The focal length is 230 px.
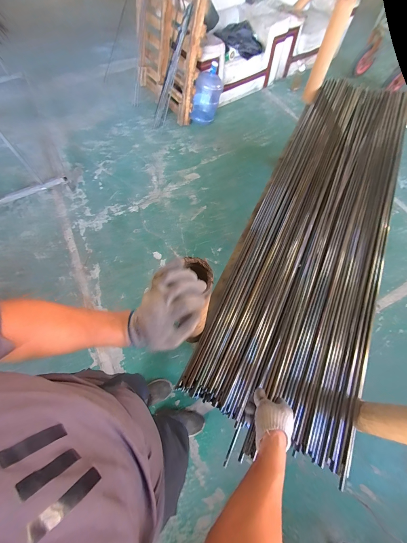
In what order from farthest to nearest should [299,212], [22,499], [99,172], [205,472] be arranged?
[99,172] → [205,472] → [299,212] → [22,499]

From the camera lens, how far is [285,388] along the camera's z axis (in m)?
0.747

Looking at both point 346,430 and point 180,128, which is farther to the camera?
point 180,128

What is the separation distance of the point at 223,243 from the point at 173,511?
145.6 centimetres

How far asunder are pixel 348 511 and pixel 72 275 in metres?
2.011

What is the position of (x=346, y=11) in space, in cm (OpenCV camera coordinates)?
(72.8, -133.1, 115.3)

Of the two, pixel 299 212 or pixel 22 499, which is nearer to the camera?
pixel 22 499

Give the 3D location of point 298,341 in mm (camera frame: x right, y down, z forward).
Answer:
(337, 246, 818)

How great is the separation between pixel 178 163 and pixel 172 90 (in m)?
0.650

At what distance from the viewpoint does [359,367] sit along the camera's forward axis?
29.94 inches

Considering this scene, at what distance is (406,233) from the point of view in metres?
1.760

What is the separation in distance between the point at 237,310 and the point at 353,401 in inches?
17.53

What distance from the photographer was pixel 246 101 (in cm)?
235.6

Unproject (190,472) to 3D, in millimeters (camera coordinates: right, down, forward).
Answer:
(-72, 1049, 1202)

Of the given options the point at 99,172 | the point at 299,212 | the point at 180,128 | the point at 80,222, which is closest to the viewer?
the point at 299,212

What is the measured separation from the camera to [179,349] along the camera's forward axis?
142.5 cm

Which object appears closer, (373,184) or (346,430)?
(346,430)

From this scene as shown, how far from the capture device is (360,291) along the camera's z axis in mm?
893

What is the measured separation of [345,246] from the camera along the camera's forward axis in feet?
3.148

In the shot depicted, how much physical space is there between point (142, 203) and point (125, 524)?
6.109ft

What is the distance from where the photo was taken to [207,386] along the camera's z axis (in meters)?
0.720

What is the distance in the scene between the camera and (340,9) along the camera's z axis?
115.3cm

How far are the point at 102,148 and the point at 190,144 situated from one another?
32.67 inches
